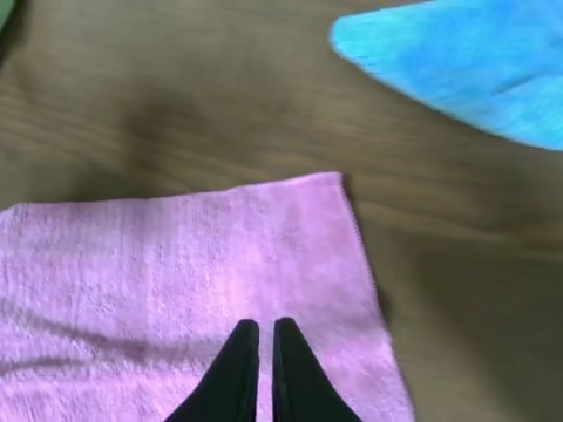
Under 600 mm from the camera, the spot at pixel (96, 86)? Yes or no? yes
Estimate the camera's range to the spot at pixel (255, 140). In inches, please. 12.9 in from the camera.
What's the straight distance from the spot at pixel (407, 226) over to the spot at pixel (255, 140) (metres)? Roughly 0.144 m.
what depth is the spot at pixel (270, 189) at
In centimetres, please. About 31.1 cm from the camera.
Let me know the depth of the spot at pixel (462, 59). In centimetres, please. Around 31.0 cm.
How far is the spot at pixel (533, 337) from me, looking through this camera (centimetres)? The camera is 26.9 cm from the spot at pixel (533, 337).
